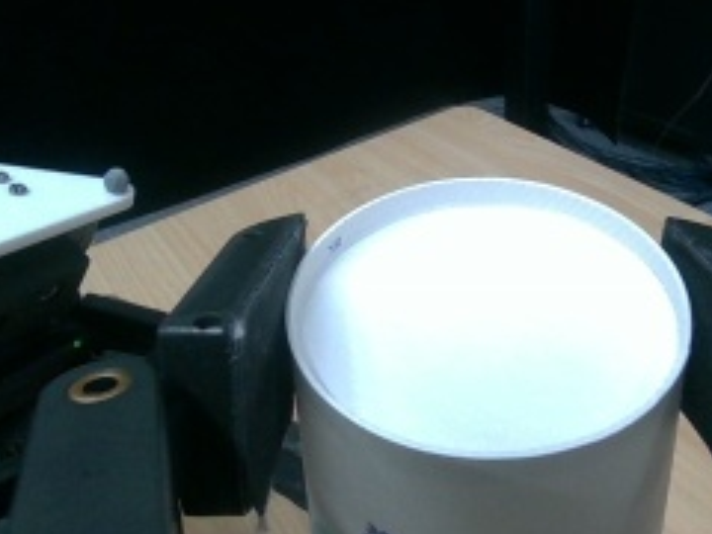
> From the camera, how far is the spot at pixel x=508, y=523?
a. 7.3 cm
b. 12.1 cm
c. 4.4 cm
a
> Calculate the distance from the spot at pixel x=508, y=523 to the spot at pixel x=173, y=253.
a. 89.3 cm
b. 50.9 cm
b
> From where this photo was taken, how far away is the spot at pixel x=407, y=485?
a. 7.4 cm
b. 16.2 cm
a
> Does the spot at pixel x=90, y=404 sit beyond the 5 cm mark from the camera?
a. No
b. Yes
b
